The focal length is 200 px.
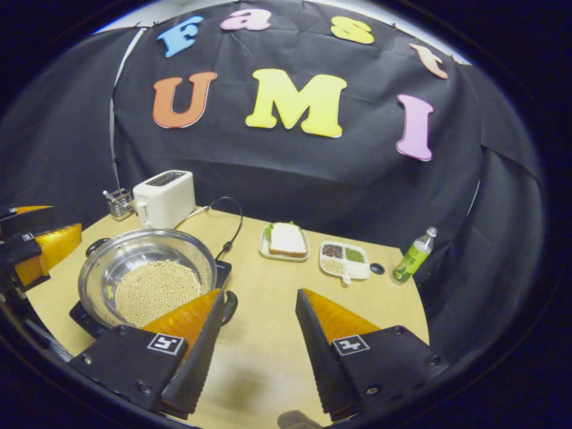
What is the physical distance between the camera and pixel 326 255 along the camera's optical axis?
1.838 ft

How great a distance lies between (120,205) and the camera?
18.51 inches

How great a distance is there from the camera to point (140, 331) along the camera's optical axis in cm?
5.7

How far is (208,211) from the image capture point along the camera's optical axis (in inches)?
27.24

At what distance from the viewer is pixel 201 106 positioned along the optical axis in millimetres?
595

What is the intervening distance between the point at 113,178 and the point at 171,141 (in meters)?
0.389

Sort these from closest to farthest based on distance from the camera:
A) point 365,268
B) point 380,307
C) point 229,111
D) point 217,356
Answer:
point 217,356 < point 380,307 < point 365,268 < point 229,111

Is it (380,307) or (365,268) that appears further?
(365,268)

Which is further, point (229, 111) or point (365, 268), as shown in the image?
point (229, 111)

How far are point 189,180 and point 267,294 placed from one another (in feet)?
1.598

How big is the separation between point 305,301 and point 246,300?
12.39 inches

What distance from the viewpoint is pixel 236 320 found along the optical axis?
1.079ft

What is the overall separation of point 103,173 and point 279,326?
97.8 centimetres

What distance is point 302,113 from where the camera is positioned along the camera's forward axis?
627 mm

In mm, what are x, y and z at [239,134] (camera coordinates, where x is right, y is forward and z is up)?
(-172, 669, 356)

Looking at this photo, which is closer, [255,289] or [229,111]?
[255,289]

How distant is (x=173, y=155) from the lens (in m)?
0.692

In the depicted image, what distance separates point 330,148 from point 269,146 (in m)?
0.235

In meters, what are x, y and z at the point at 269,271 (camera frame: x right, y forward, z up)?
(-0.040, 0.480, -0.171)

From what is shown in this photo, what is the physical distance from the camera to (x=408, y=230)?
771 millimetres

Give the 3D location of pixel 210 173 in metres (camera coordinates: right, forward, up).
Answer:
(-0.311, 0.740, 0.200)

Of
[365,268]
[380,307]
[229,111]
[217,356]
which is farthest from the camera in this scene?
[229,111]

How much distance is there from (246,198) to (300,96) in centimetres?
52.8
